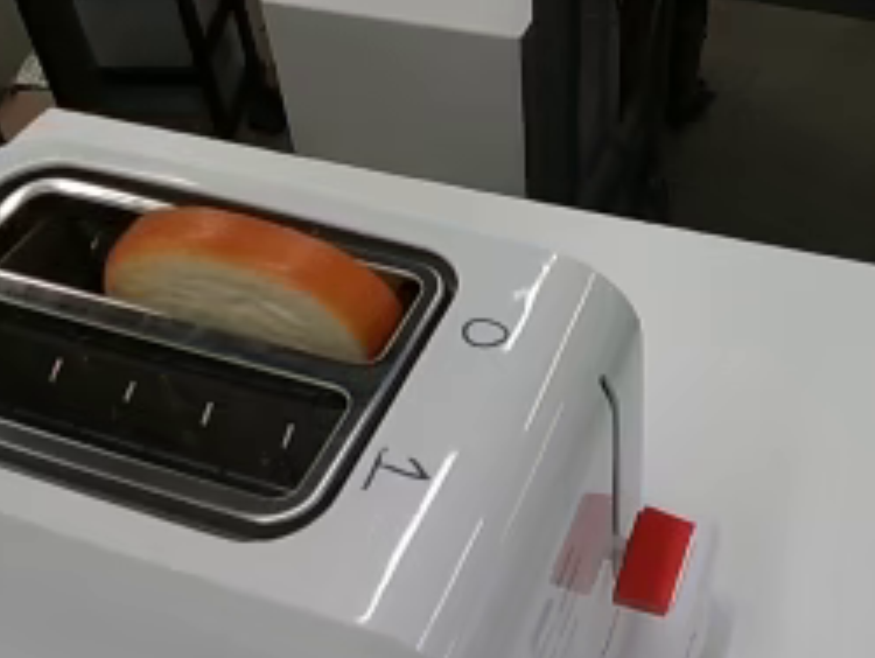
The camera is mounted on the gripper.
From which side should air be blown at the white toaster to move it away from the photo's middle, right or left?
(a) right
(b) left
a
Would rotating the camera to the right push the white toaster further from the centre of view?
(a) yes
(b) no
a
